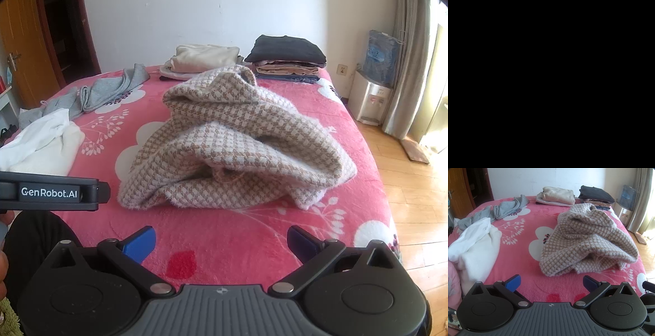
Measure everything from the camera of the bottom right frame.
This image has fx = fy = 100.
What's the as-the-crow-flies distance from the rumpled white fleece garment at (x=476, y=248) to the pink floral fleece blanket at (x=525, y=250)? Give it in cm.
Approx. 20.6cm.

Would you say the black garment at (x=595, y=196) sits under 30cm away from the camera?
No.

dist the black garment at (x=595, y=196) to the grey jersey garment at (x=505, y=209)? Give it in cm.
Approx. 65.3cm.

For my depth test, please say which of the grey jersey garment at (x=505, y=209) and the rumpled white fleece garment at (x=476, y=248) is the farther object.
The grey jersey garment.

Relative to the camera, is the crumpled beige-and-white houndstooth knit sweater at (x=587, y=244) nearer than the pink floral fleece blanket at (x=525, y=250)?
Yes.

